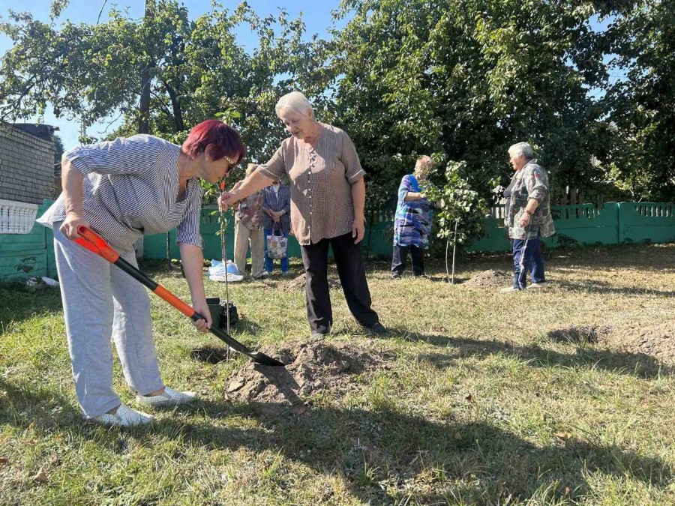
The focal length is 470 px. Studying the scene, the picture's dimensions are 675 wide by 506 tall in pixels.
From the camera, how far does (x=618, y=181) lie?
14375 mm

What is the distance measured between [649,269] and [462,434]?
7546mm

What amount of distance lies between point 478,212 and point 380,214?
2814mm

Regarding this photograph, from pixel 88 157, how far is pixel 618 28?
11315 millimetres

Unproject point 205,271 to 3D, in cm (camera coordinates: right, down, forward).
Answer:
(-252, 36, 898)

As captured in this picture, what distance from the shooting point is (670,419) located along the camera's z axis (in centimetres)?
224

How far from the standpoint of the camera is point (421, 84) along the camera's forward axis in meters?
10.1

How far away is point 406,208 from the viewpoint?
7.00m

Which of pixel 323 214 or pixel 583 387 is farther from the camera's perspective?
pixel 323 214

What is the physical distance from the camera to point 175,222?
7.88 feet

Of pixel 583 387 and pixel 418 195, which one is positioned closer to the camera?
pixel 583 387

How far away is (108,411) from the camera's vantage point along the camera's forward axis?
223 centimetres

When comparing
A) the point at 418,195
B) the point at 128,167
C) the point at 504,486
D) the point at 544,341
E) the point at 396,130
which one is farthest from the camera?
the point at 396,130

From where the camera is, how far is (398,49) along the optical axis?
10797 mm

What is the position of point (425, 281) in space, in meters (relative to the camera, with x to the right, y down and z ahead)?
(1.26, 0.41, 6.73)

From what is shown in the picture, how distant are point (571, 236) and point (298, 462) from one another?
39.8 feet

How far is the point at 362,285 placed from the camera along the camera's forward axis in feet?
12.3

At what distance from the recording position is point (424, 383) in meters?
2.74

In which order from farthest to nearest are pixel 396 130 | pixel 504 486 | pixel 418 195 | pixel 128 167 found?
pixel 396 130, pixel 418 195, pixel 128 167, pixel 504 486

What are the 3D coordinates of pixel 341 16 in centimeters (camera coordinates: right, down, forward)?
(11, -636, 1261)

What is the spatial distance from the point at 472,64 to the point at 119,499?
1001 cm

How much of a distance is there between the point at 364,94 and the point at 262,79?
2438 millimetres

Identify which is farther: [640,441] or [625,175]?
[625,175]
